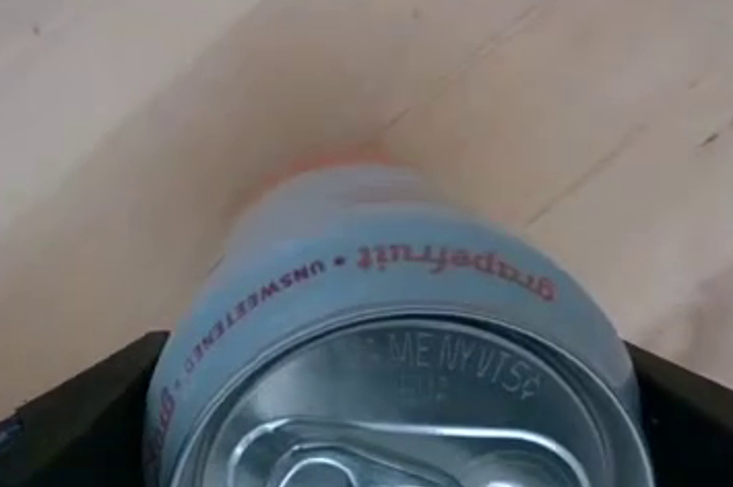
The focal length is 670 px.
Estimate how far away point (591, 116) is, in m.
0.182
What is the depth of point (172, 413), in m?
0.080
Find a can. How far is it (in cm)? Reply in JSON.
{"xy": [399, 471], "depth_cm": 7.6}
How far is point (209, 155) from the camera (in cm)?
18.6
